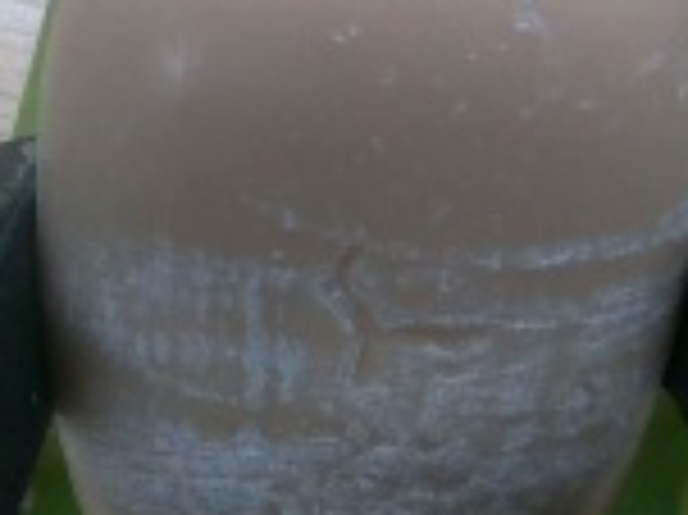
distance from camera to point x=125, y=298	3.1 in
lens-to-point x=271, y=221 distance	2.9 in
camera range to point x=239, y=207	2.9 in
